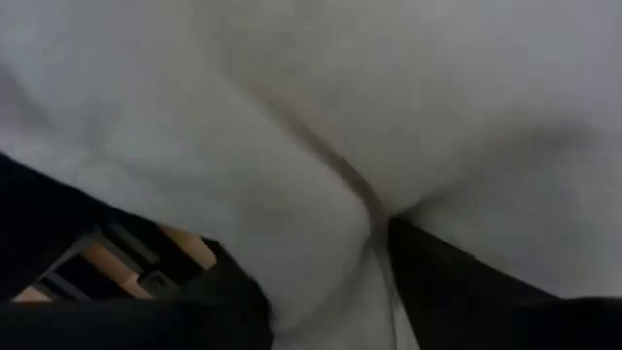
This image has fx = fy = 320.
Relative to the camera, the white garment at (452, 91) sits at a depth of 9 centimetres.
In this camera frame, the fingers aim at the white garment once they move up.
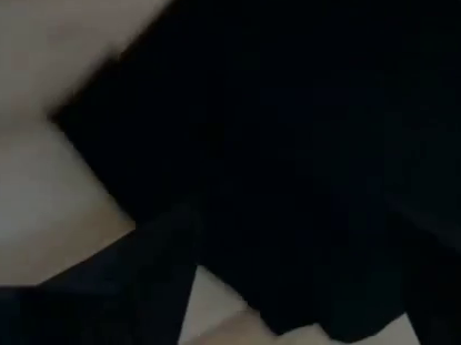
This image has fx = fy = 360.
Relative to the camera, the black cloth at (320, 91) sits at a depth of 24 centimetres.
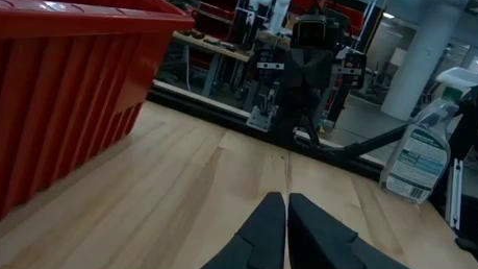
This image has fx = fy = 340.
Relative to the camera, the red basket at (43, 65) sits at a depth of 24 centimetres.
